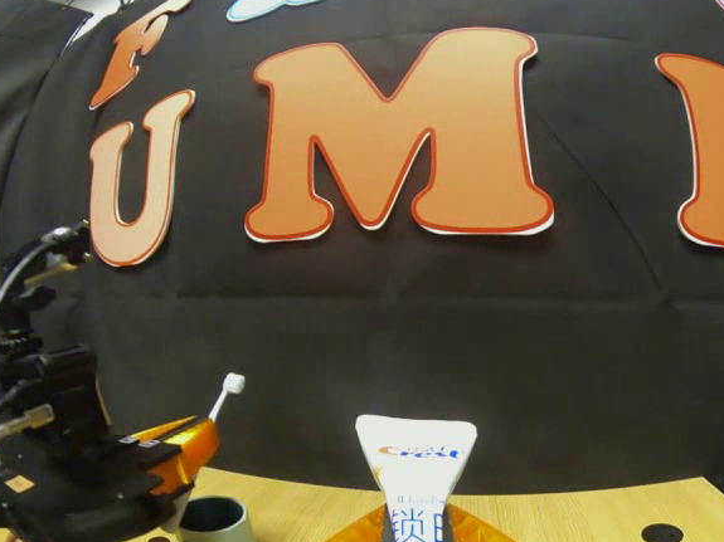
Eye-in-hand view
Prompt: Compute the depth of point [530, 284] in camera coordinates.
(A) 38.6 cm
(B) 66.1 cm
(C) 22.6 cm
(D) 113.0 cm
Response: A

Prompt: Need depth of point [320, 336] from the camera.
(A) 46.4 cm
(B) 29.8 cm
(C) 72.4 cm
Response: A

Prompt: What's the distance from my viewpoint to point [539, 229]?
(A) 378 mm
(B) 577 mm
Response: A

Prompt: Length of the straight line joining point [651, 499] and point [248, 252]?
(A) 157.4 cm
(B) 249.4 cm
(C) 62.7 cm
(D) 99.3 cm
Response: C

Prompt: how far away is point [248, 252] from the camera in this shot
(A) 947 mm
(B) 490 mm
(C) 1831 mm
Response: B

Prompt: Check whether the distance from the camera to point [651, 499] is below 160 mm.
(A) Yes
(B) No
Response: B

